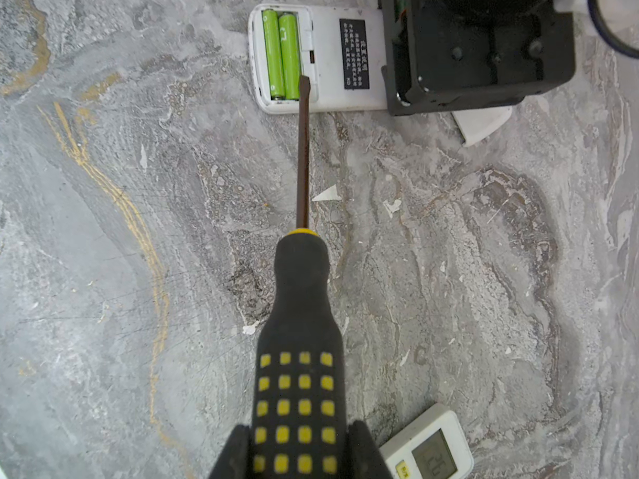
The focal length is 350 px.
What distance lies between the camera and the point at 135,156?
0.186m

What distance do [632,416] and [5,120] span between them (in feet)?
1.788

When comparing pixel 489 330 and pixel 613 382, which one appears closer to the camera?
pixel 489 330

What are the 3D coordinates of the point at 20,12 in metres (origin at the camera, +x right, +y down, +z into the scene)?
(-0.147, -0.104, 0.163)

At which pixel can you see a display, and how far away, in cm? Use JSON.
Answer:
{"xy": [430, 459], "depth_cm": 25.5}

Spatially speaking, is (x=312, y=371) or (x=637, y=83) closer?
(x=312, y=371)

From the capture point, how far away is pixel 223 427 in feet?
0.695

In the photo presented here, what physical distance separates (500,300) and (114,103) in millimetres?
298

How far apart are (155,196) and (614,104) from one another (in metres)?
0.384

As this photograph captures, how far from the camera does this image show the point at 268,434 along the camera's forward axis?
0.072 meters

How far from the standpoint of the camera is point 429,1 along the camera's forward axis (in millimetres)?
140

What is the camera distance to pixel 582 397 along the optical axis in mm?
336

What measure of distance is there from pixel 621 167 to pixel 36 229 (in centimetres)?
44.9

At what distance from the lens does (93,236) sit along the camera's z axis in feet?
0.591

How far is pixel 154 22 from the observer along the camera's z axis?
0.610ft

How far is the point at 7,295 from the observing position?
16.7 cm

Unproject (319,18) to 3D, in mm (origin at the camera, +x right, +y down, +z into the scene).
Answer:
(-1, -119, 203)

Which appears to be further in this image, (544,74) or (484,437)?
(484,437)
